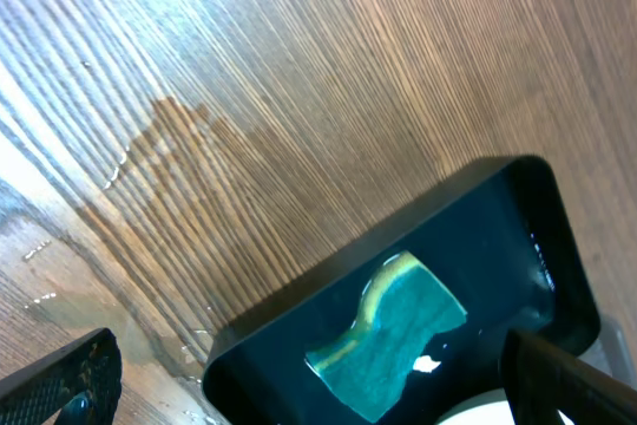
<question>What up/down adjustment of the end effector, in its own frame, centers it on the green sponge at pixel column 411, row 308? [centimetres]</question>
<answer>down: 10.5</answer>
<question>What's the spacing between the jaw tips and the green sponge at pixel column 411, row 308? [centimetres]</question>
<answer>18.8</answer>
